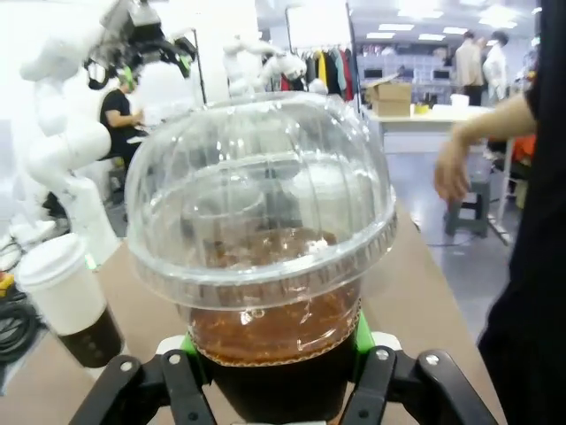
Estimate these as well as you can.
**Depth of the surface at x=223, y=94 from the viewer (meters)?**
Its depth is about 2.574m.

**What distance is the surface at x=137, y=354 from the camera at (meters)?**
It's 0.349m away.

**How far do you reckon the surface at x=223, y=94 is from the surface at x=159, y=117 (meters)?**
I get 0.600m.

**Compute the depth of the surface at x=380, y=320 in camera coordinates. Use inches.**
Its depth is about 14.3in.

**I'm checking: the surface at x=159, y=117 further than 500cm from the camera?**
no

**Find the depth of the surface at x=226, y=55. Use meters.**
Approximately 2.475m.

